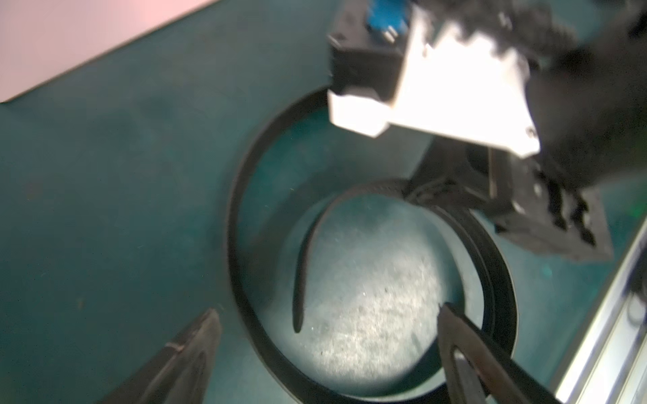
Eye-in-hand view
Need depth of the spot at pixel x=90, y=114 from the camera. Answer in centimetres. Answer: 20.2
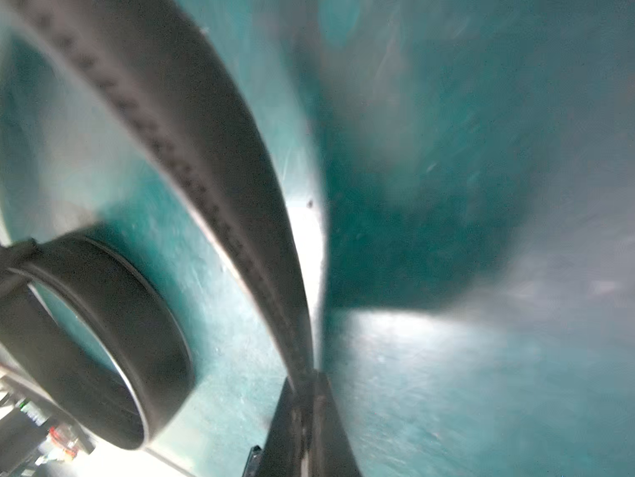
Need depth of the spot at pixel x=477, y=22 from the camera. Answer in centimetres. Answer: 6.8
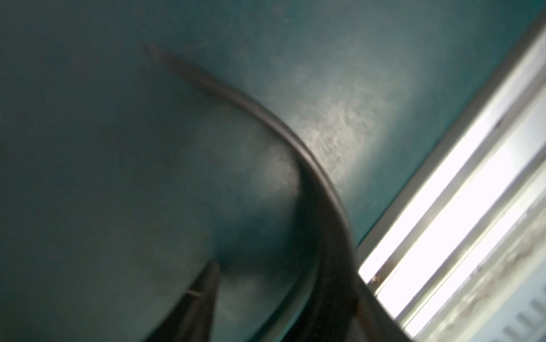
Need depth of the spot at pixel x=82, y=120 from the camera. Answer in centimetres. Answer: 8.0
